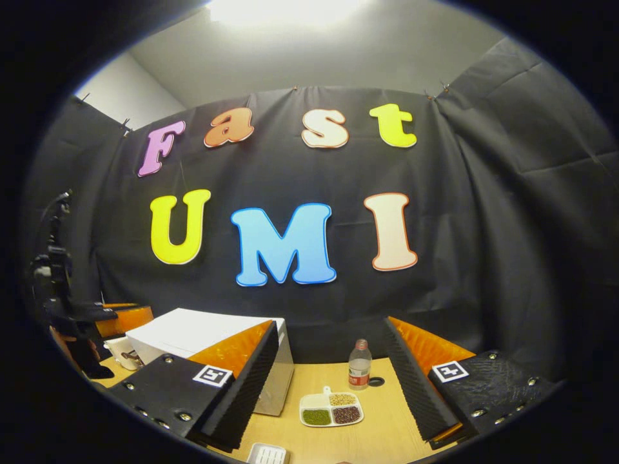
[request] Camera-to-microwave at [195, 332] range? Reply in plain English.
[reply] Depth: 42 cm.
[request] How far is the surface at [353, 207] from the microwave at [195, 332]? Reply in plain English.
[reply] I'd say 66 cm.
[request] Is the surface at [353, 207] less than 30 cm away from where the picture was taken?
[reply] no
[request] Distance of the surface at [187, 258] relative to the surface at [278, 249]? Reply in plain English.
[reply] Approximately 35 cm.
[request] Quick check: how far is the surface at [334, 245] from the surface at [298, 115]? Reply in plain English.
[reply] I get 62 cm.
